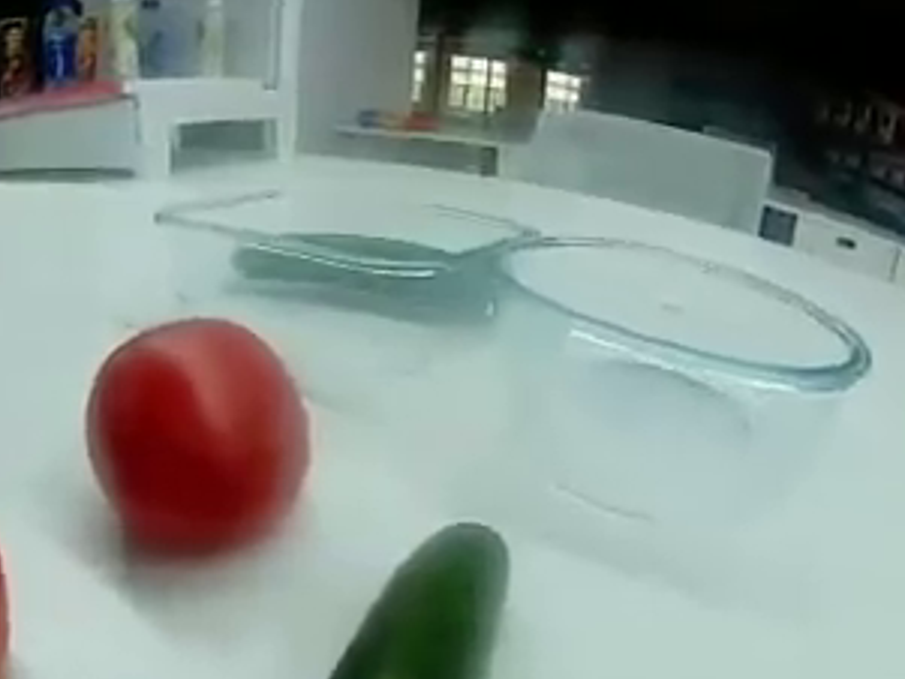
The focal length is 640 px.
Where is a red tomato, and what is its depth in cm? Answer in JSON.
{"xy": [193, 428], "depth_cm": 15.8}
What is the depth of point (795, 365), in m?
0.234
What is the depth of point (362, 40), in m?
2.864
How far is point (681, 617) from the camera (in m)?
0.163
